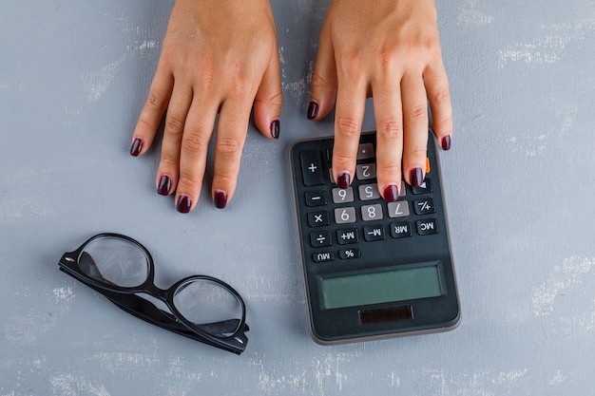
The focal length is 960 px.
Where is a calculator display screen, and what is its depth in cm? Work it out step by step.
Pixel: (381, 287)
Edges: (322, 293), (439, 280)
Size in pixels = √((439 - 322)² + (293 - 280)²) = 118 px
Real size ≈ 8.1 cm
Depth = focal length × real size / size in pixels = 960 × 8.1 / 118 = 65.9 cm
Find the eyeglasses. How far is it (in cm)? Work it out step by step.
Pixel: (156, 304)
Edges: (67, 253), (247, 338)
Size in pixels = √((247 - 67)² + (338 - 253)²) = 199 px
Real size ≈ 14.0 cm
Depth = focal length × real size / size in pixels = 960 × 14.0 / 199 = 67.5 cm
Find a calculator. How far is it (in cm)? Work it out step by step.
Pixel: (373, 249)
Edges: (323, 139), (411, 334)
Size in pixels = √((411 - 323)² + (334 - 139)²) = 214 px
Real size ≈ 14.8 cm
Depth = focal length × real size / size in pixels = 960 × 14.8 / 214 = 66.4 cm
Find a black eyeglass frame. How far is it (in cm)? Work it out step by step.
Pixel: (159, 293)
Edges: (62, 255), (246, 341)
Size in pixels = √((246 - 62)² + (341 - 255)²) = 203 px
Real size ≈ 14.0 cm
Depth = focal length × real size / size in pixels = 960 × 14.0 / 203 = 66.2 cm
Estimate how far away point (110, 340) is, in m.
0.67
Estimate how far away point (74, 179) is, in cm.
69.5
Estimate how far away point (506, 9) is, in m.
0.72
